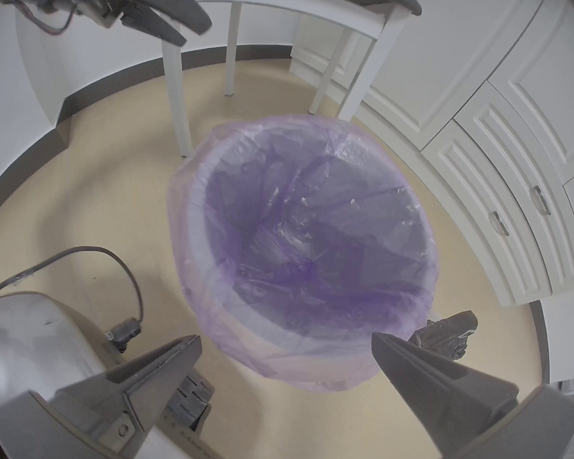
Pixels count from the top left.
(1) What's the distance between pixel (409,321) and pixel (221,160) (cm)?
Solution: 20 centimeters
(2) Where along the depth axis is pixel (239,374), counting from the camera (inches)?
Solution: 10 inches
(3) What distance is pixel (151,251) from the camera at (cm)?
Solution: 31 centimeters
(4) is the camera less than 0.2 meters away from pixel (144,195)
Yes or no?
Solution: No
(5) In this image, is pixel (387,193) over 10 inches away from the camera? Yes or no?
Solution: No
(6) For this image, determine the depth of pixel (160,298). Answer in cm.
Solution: 28 centimeters
